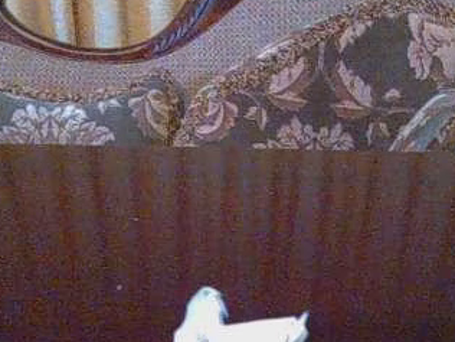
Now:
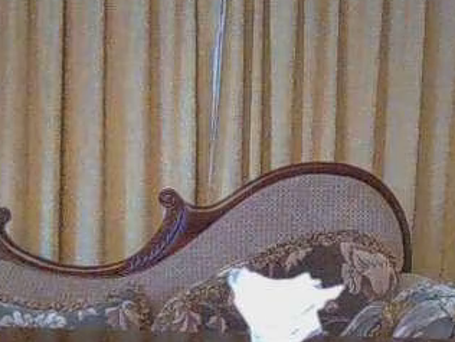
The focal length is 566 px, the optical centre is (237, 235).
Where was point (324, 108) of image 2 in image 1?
out of view
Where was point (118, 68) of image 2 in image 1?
out of view
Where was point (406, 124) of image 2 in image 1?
out of view
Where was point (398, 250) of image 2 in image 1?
out of view
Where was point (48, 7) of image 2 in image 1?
out of view
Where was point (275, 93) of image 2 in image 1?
out of view
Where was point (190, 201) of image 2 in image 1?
out of view
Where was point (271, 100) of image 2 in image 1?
out of view
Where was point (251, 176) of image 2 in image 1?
out of view
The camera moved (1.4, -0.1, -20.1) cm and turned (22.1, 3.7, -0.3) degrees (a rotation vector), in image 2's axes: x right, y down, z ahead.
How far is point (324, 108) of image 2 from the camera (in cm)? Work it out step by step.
Same point in image 1: out of view, so can't triangulate
Depth ~ 238.8 cm
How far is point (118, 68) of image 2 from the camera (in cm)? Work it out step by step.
Same point in image 1: out of view, so can't triangulate
Depth ~ 231.3 cm
